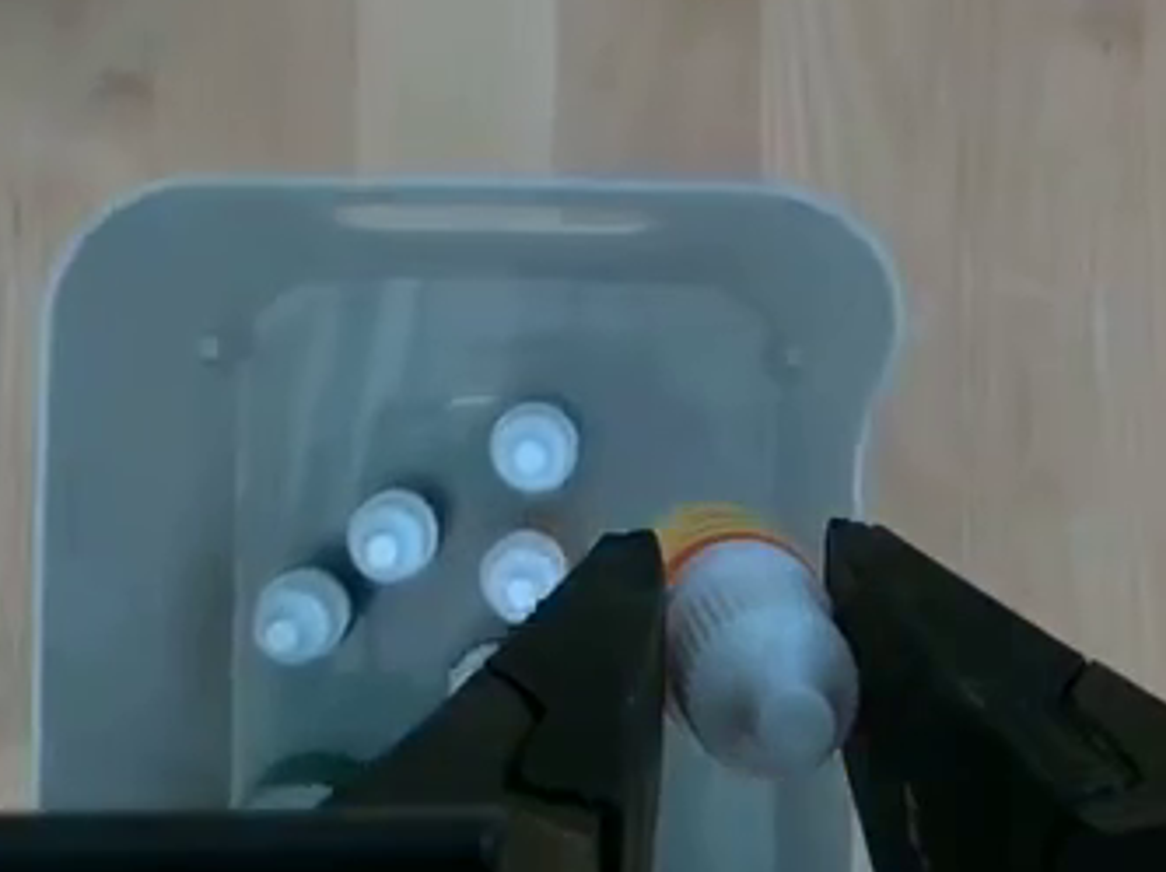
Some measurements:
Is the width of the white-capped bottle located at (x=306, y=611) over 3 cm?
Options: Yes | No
No
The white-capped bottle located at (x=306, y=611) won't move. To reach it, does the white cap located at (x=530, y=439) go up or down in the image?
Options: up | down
down
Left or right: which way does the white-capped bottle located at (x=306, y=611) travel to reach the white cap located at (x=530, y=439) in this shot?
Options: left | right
right
